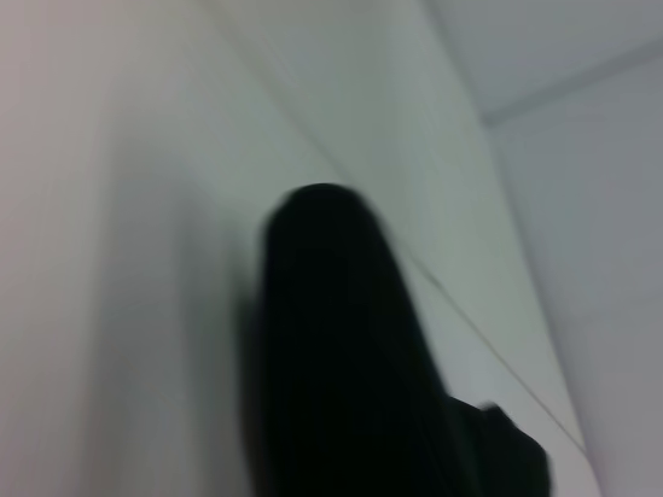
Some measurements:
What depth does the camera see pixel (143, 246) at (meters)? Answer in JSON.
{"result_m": 0.207}
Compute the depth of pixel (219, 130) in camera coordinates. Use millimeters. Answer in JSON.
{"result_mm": 277}
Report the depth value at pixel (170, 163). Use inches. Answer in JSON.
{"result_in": 9.3}
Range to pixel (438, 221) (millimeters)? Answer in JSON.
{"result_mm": 572}
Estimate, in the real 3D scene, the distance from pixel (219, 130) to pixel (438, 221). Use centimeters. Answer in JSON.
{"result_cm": 32.2}
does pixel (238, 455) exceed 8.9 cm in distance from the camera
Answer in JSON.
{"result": true}
